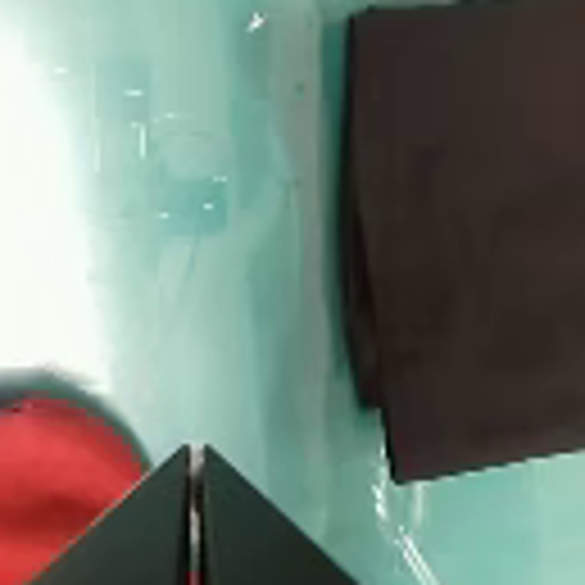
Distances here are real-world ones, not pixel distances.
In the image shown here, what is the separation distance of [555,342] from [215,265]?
0.12 meters

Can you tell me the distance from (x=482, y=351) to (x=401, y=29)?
0.365 ft

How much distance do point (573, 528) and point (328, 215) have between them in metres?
0.14

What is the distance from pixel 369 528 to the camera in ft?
1.28

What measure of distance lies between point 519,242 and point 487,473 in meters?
0.08

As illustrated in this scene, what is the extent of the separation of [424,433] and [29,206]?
0.508 ft

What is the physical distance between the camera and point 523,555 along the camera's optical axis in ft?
1.31

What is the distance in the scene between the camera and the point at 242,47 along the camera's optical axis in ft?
1.17

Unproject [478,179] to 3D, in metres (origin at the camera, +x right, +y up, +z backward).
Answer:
(0.062, 0.038, -0.371)

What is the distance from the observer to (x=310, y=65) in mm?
360

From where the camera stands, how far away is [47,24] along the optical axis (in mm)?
347

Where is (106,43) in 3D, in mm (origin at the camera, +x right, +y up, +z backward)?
(-60, 81, -351)

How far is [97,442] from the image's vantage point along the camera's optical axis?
361 millimetres

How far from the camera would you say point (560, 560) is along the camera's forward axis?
402 millimetres

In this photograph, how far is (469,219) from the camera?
1.223 feet

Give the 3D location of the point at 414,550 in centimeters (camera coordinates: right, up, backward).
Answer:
(4.4, -9.3, -39.5)

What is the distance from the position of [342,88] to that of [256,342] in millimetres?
90

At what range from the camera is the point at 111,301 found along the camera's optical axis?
366mm
